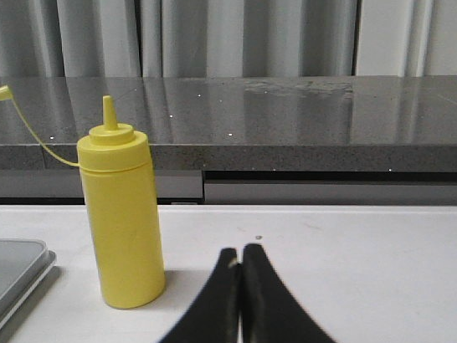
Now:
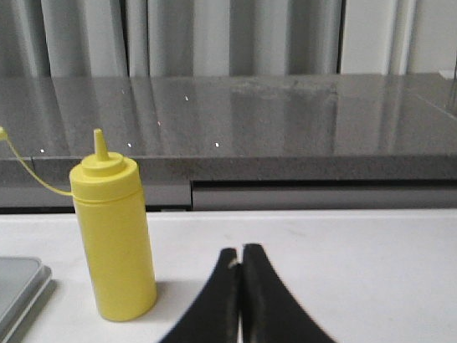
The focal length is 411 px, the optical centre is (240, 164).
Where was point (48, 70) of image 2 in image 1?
[62, 71]
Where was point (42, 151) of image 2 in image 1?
[52, 138]
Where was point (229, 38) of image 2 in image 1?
[243, 40]
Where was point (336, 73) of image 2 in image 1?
[352, 75]
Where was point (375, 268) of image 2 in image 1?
[397, 261]
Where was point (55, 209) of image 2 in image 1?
[64, 200]
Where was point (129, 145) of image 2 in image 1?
hidden
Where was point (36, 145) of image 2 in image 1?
[46, 133]
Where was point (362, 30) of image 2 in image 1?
[378, 31]
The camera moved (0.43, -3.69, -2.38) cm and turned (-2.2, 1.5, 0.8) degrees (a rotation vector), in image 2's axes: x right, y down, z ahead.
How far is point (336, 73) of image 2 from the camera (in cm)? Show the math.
In image 1: (352, 75)
Lens distortion: small
Corrected for the turn = (352, 75) rotated by (2.2, -1.5, -0.8) degrees = (340, 58)
Disparity in y = 58 - 73 = -15 px
Pixels from centre = 58 - 164 = -106 px
Depth = (focal length × move down - pixels from centre × move ahead) / disparity = (411 × (-3.69) - (-106) × (-2.38)) / (-15) = (-1516.59 - 252.28) / (-15) = -1768.87 / (-15) = 117.9 cm
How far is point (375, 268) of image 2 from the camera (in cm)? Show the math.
In image 1: (397, 261)
Lens distortion: small
Corrected for the turn = (397, 261) rotated by (2.2, -1.5, -0.8) degrees = (385, 242)
Disparity in y = 242 - 268 = -26 px
Pixels from centre = 242 - 164 = 78 px
Depth = (focal length × move down - pixels from centre × move ahead) / disparity = (411 × (-3.69) - 78 × (-2.38)) / (-26) = (-1516.59 - (-185.64)) / (-26) = -1330.95 / (-26) = 51.2 cm
